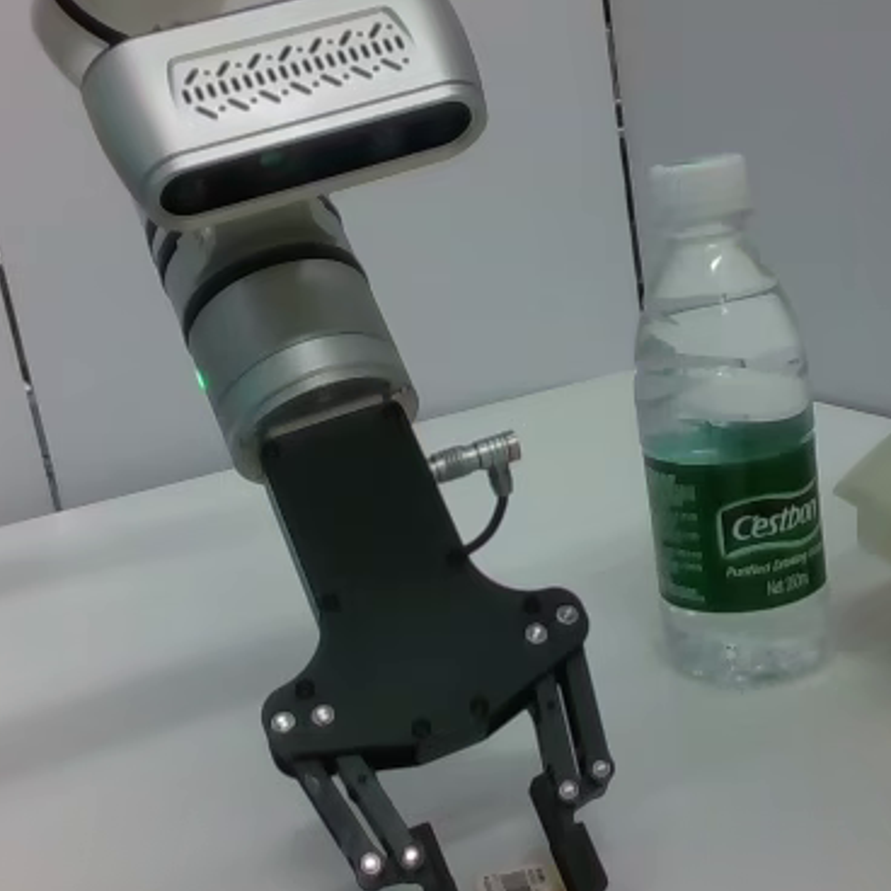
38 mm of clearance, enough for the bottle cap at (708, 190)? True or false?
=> true
